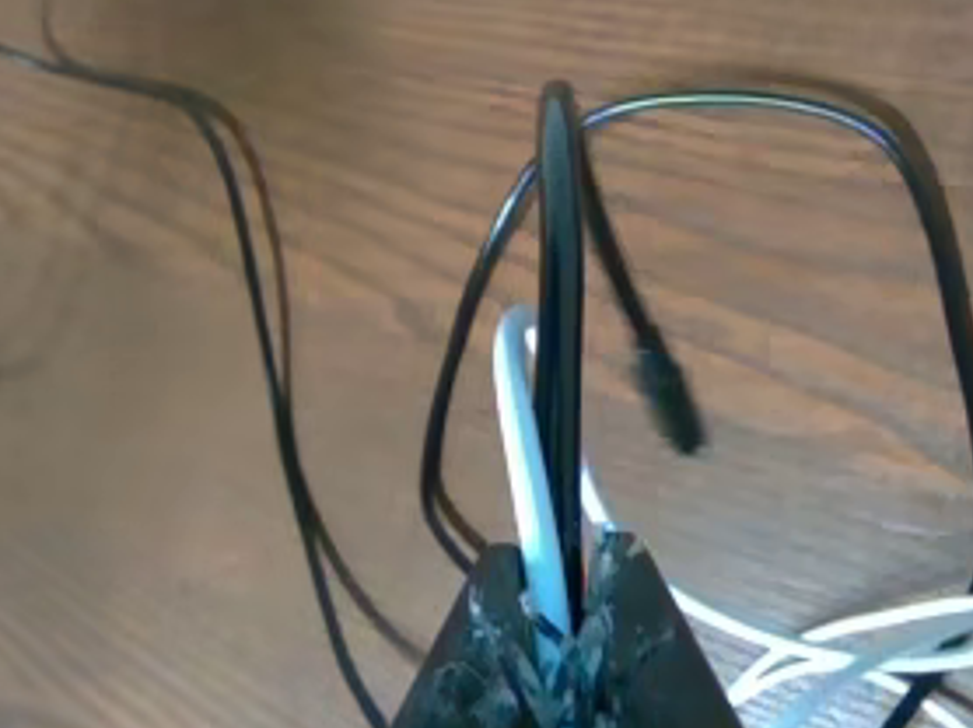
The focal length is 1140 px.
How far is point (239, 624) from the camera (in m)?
0.41
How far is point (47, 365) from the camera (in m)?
0.49
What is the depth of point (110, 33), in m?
0.51
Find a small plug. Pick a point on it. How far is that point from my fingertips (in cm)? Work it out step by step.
Where the fingertips would meet: pixel (532, 667), depth ≈ 9.5 cm
Small plug: pixel (659, 376), depth ≈ 34.4 cm
Ahead = object depth − fingertip depth = 34.4 − 9.5 = 24.9 cm
Right of the fingertips ≈ 3.8 cm
Down from the fingertips ≈ 0.3 cm
Straight-line distance = √(ahead² + right² + down²) = √(24.9² + 3.8² + 0.3²) = 25.2 cm
